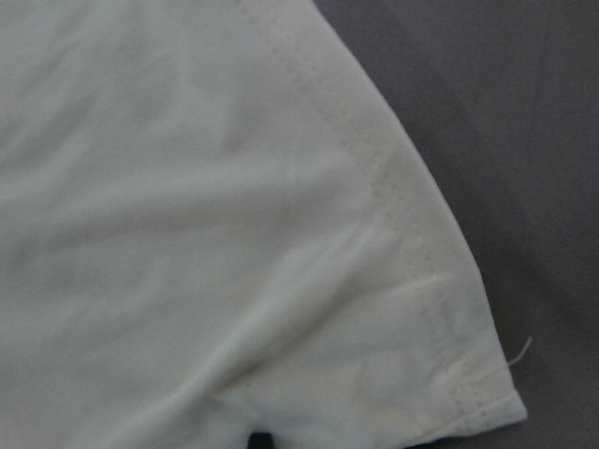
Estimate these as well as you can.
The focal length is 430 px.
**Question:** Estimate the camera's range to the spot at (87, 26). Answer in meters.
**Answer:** 0.147 meters

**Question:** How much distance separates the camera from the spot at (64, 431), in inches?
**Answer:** 5.5 inches

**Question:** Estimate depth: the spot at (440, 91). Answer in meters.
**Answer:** 0.144 meters

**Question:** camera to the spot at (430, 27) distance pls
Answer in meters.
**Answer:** 0.145 meters

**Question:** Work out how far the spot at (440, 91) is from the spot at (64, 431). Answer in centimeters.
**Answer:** 16.7 centimeters

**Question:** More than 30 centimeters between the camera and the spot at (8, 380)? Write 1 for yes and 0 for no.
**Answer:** 0

